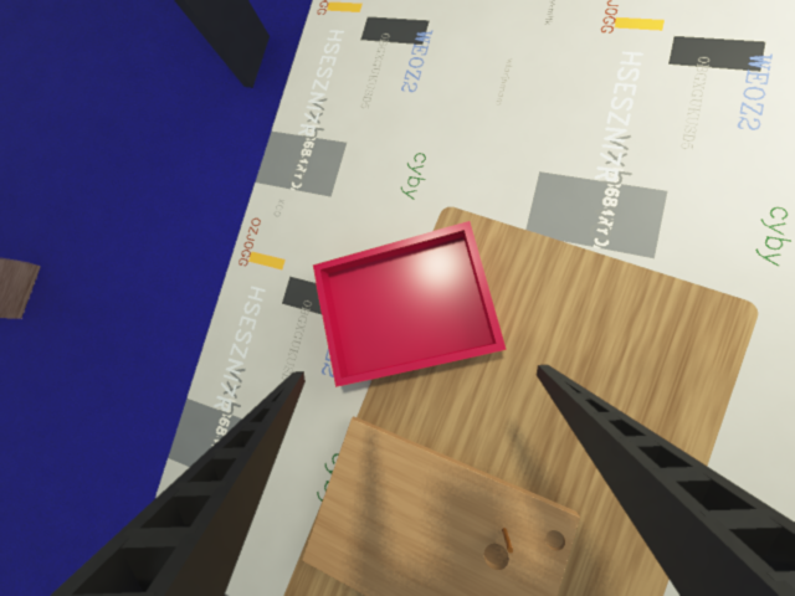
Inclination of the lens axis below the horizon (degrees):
78
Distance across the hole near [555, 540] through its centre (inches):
0.6
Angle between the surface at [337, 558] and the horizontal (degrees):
0
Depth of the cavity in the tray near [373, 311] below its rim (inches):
0.8
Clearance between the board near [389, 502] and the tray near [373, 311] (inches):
1.3
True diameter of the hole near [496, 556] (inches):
0.8
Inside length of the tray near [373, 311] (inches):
5.6
